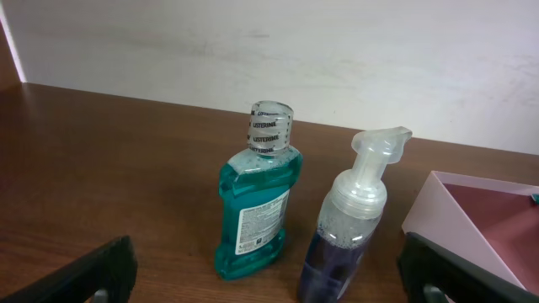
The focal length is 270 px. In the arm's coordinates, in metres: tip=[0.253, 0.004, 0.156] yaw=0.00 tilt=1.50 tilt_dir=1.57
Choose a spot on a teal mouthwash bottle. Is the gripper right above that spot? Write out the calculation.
Teal mouthwash bottle: pixel (258, 175)
Going straight down, the gripper lands: below the image
Error right in the image ~ -0.002 m
Error up in the image ~ 0.103 m
Image right, in the arm's axes = (cos(yaw), sin(yaw)) = (cos(0.00), sin(0.00)) = (1.000, 0.000)
Image up, in the arm's axes = (-sin(yaw), cos(yaw)) = (0.000, 1.000)
Move = error right * image right + error up * image up = -0.002 * (1.000, 0.000) + 0.103 * (0.000, 1.000) = (-0.002, 0.103) m
Goal = tip + move = (0.253, 0.004) + (-0.002, 0.103) = (0.251, 0.107) m
Distance to move = sqrt((-0.002)**2 + 0.103**2) = 0.103 m
Lined up (within 0.02 m)? 0.103 >= 0.02, so no
